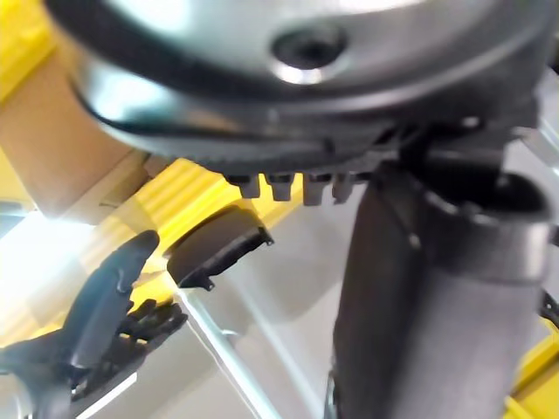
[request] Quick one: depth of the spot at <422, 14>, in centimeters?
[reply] About 3.7 centimeters.
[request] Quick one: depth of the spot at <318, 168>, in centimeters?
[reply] About 7.1 centimeters.
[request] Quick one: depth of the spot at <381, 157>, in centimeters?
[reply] About 5.7 centimeters.
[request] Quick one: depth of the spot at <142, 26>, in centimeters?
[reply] About 4.0 centimeters.
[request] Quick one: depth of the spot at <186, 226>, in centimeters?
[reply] About 28.8 centimeters.
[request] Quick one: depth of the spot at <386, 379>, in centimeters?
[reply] About 5.3 centimeters.
